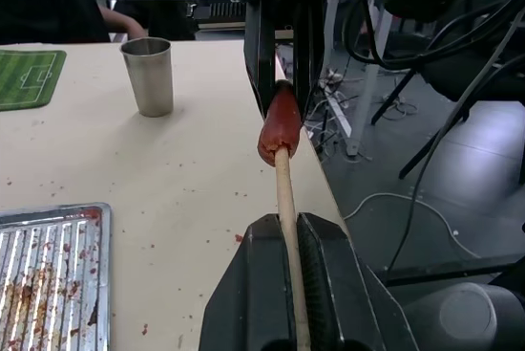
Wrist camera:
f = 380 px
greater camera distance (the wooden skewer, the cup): The cup.
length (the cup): 9.9 centimeters.
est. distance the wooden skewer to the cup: 42.2 centimeters.
